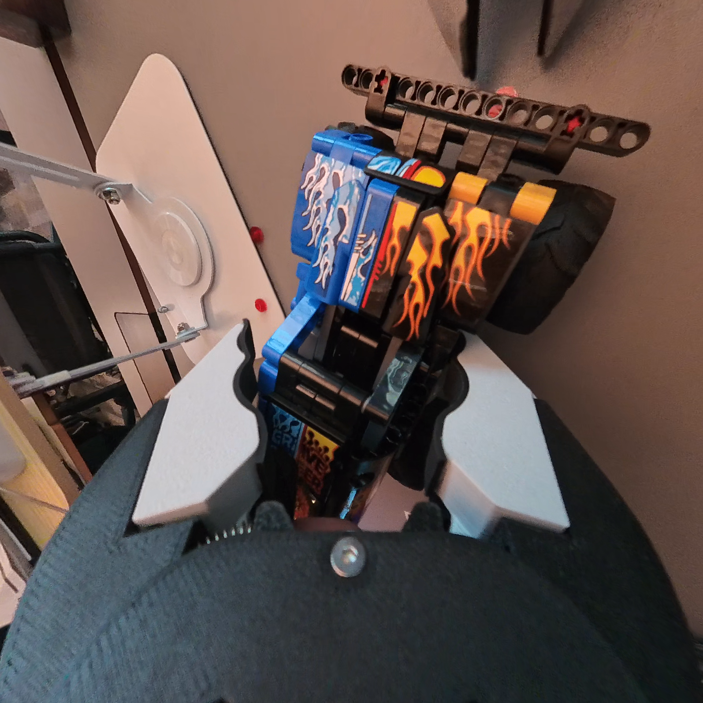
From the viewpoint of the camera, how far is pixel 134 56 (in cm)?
21.6

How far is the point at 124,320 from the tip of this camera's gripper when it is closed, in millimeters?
384

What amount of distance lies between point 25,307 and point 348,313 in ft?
4.55

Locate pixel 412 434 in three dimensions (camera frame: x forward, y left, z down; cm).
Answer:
(12.3, -2.6, 3.5)

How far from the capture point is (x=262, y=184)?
20.3 centimetres

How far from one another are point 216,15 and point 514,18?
16.8 centimetres

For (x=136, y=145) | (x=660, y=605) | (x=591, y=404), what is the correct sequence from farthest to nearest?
(x=136, y=145)
(x=591, y=404)
(x=660, y=605)

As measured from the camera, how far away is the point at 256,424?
7.8 cm

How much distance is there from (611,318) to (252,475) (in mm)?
163

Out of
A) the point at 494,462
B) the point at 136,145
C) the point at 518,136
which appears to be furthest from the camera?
the point at 136,145

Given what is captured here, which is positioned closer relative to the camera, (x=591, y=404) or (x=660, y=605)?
(x=660, y=605)

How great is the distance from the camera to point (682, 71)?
3.95 inches

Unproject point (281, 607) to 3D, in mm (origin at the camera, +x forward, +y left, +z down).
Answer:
(43, 10, 38)

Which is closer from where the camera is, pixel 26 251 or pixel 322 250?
pixel 322 250

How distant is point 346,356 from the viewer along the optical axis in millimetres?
112

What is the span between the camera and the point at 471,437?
75 mm

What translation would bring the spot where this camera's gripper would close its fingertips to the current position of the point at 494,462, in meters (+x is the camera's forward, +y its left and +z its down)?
(-0.083, -0.033, 0.041)

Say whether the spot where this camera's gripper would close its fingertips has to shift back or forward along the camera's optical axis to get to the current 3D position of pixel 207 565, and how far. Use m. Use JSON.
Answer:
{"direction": "back", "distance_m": 0.104}

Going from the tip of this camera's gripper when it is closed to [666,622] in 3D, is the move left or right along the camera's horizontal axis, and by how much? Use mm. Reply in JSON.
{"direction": "right", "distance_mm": 48}

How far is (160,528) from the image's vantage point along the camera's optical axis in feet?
0.19

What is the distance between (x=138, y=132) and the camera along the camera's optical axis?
0.24 meters

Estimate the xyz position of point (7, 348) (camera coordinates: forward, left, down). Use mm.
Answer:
(961, 1120, -10)

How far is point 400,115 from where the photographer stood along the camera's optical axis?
0.11 meters

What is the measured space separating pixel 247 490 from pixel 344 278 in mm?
67

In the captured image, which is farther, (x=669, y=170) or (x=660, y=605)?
(x=669, y=170)

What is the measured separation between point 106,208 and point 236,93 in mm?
225

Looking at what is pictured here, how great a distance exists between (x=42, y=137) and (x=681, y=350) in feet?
1.85
